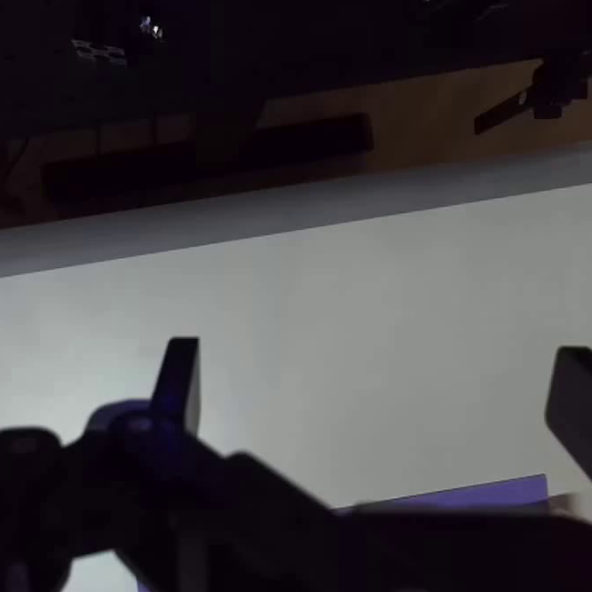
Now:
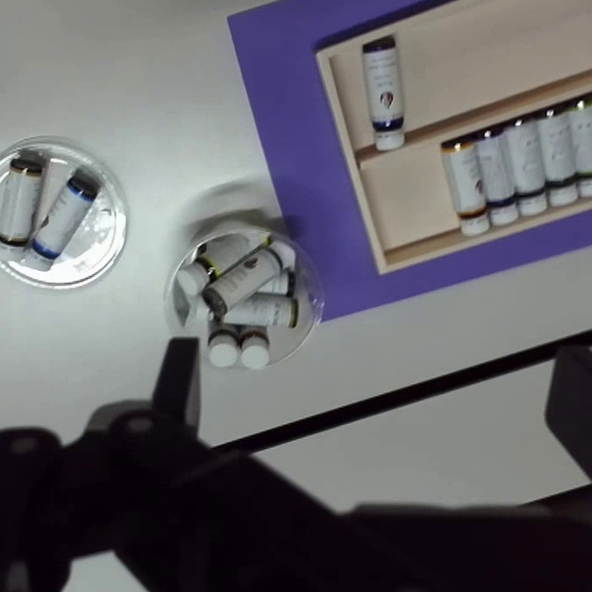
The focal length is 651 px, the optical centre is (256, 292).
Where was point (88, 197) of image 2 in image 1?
out of view
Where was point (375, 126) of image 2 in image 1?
out of view
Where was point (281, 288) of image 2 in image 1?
out of view
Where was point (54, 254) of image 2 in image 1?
out of view
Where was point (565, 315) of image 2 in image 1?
out of view
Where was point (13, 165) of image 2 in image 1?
out of view
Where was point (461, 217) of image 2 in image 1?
out of view
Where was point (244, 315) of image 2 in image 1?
out of view
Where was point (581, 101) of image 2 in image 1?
out of view
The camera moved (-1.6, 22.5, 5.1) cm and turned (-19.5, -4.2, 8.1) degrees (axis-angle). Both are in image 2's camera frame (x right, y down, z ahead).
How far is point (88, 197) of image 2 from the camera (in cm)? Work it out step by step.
In image 1: out of view, so can't triangulate
Depth ≈ 49.6 cm
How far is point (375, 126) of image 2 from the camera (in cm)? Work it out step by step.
In image 1: out of view, so can't triangulate
Depth ≈ 49.5 cm
